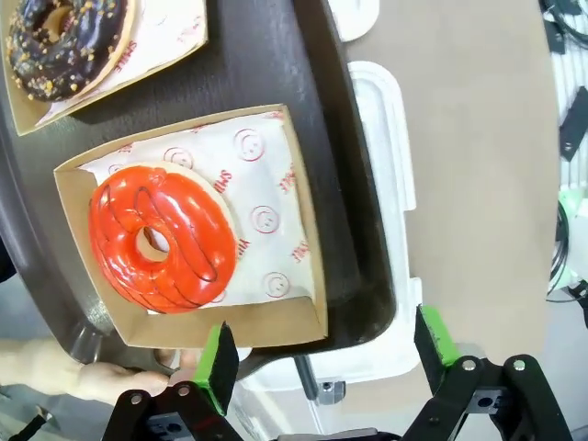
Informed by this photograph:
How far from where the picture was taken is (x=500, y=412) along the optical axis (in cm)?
8.1

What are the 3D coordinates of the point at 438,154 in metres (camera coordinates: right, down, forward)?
(0.180, -0.087, 0.379)

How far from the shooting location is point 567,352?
1.456m

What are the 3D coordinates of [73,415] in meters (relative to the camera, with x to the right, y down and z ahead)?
(-2.143, 1.865, 2.367)

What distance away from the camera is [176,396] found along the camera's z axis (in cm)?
8.9

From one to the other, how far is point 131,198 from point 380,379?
20.80 inches

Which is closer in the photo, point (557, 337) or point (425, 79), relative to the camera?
point (425, 79)

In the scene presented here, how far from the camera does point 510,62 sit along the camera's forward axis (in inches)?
12.64

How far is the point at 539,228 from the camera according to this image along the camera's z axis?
401 millimetres

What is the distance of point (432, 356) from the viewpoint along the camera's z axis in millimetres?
107

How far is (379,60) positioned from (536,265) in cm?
38.8

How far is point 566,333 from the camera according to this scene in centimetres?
139.4

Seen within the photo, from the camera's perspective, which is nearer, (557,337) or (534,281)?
(534,281)

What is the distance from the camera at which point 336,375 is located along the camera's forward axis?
1.644 ft

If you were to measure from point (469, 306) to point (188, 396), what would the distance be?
0.488 metres

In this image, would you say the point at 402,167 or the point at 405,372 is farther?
the point at 405,372

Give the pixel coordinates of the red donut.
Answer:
[162,240]

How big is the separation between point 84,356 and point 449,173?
455 millimetres
